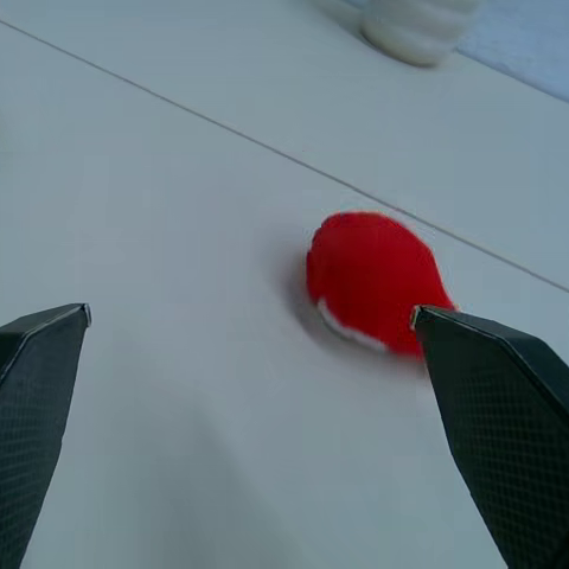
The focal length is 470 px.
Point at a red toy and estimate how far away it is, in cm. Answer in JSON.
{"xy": [368, 275], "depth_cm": 18.5}
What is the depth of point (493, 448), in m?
0.073
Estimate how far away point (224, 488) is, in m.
0.142
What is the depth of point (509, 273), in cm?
27.8
